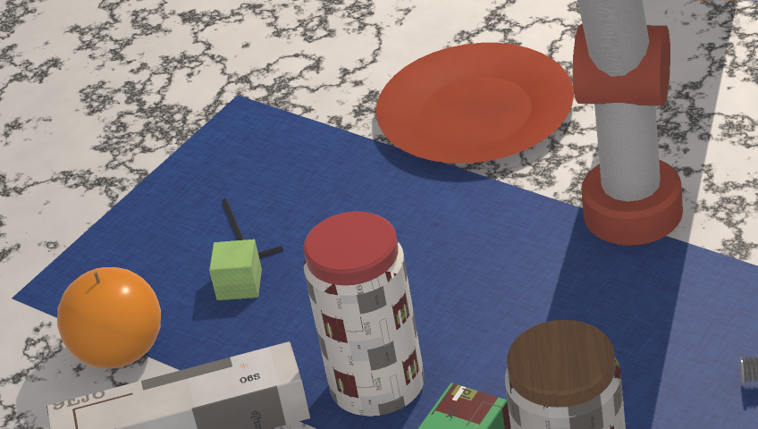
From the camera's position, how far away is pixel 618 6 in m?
1.418

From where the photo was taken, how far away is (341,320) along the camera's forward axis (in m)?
1.417

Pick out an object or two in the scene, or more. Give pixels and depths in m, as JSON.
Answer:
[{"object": "plate", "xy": [475, 103], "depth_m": 1.750}, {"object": "jar", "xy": [363, 313], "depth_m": 1.411}]

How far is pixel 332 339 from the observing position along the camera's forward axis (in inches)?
56.52

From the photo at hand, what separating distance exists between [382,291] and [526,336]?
11.2 cm

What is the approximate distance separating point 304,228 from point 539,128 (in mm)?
216

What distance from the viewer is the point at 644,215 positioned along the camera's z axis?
61.59 inches

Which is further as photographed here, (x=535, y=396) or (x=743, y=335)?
(x=743, y=335)

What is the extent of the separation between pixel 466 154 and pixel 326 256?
1.023 feet

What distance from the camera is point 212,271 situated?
1.584 m

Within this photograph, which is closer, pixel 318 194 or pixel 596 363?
pixel 596 363

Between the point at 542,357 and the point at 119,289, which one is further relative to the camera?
the point at 119,289

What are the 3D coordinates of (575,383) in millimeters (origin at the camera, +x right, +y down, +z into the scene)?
(127, 110, 1315)

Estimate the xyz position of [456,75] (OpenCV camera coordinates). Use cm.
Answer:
(6.8, -12.2, 178.1)

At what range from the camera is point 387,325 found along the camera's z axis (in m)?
1.425

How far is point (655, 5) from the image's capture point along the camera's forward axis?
72.13 inches

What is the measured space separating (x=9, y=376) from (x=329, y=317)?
29.7 centimetres

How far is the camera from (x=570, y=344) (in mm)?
1344
